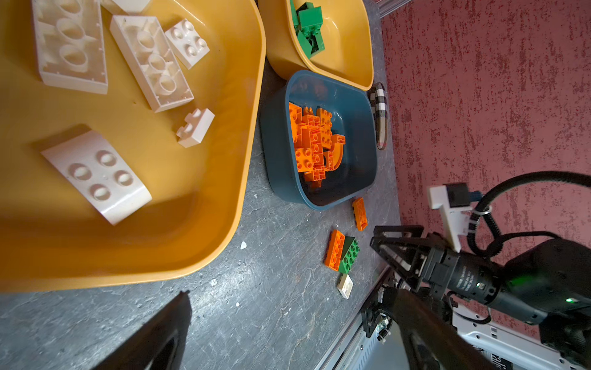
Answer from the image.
How far does pixel [204, 329] lie from the point of view of this shot? (Unit: centimeters) About 21.7 centimeters
How far does pixel [95, 71] lie from the point of view of this shot? (Unit: centimeters) About 14.4 centimeters
How far does pixel [204, 81] lie from the point of view of this shot? (Unit: centimeters) About 22.2 centimeters
How far does pixel [170, 76] lie from the point of view of this shot? (Unit: centimeters) About 17.8 centimeters
How far does pixel [404, 216] lie from the point of view of this shot? (Unit: centimeters) About 76.6 centimeters
